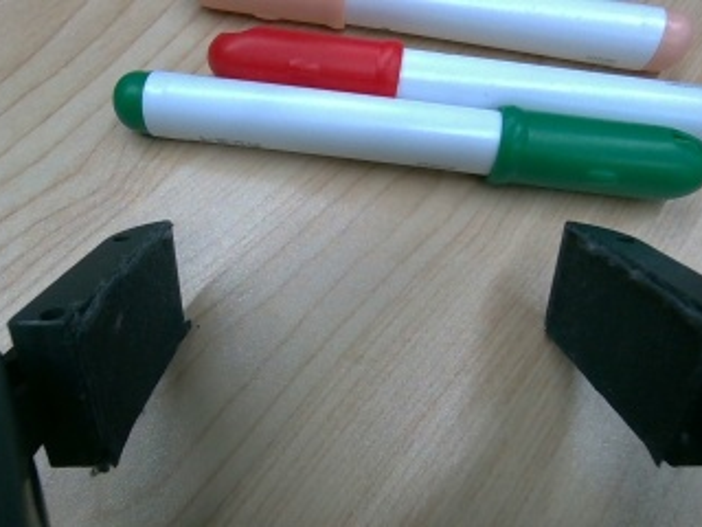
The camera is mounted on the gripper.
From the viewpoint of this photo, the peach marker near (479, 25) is 12 centimeters away.
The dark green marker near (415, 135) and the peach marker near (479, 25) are 4 centimeters apart.
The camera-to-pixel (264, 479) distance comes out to 9 centimeters.
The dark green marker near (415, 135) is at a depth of 11 centimeters.
